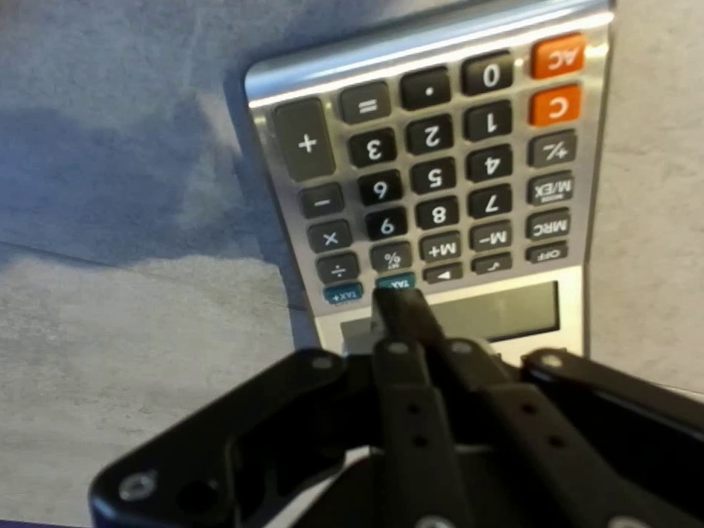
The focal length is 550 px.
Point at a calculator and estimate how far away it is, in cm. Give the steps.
Position in the image: (433, 178)
Endpoints: (268, 176), (597, 176)
Span in pixels = 597 - 268 = 329 px
Actual span ~ 10.3 cm
Depth = focal length * actual span / span in pixels = 550 * 10.3 / 329 = 17.2 cm
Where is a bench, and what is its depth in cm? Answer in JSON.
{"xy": [43, 380], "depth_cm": 24.4}
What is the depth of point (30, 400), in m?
0.25
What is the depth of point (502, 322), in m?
0.21
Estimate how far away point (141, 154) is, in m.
0.17
